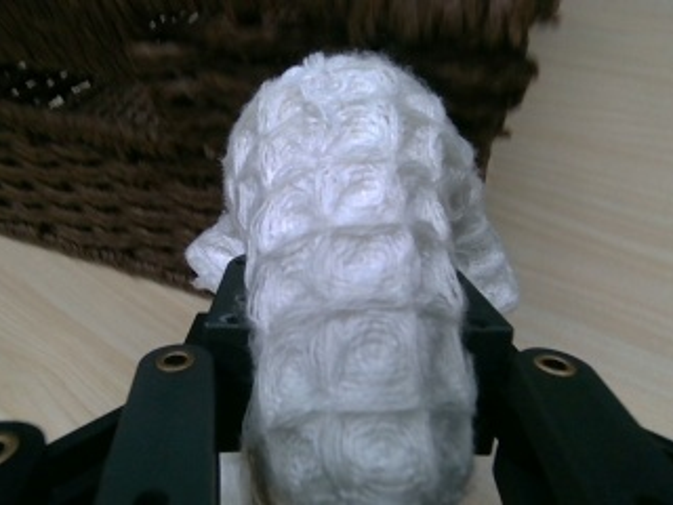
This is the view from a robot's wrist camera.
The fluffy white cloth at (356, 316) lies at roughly 6.3 cm from the camera.
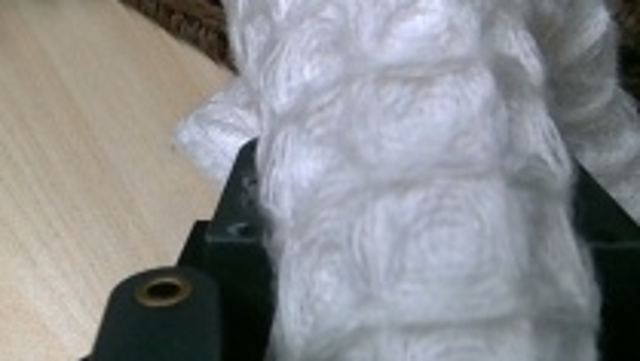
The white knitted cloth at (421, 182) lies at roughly 6.3 cm from the camera.
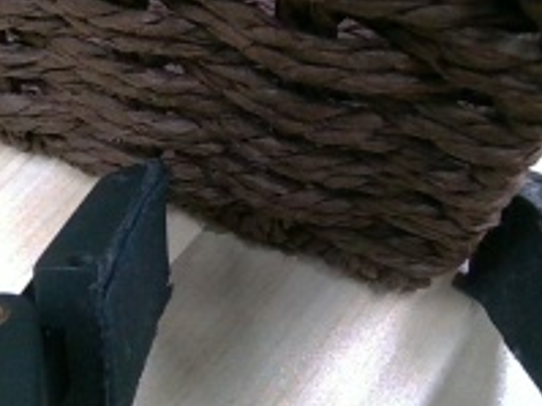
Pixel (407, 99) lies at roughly 6.3 cm from the camera.
